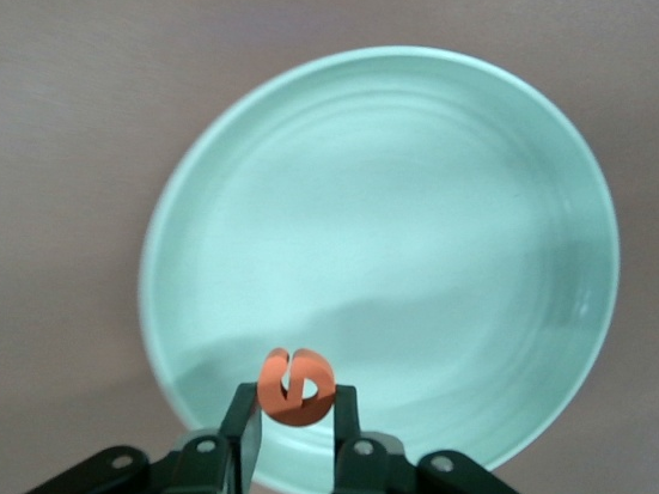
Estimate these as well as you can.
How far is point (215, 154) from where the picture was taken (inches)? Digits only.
6.8
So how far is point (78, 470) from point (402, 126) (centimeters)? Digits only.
15.8
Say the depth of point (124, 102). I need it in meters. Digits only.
0.185
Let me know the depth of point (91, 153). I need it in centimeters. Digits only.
18.9
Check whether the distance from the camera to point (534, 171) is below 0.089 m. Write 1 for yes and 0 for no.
0
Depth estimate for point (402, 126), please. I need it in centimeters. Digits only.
18.9
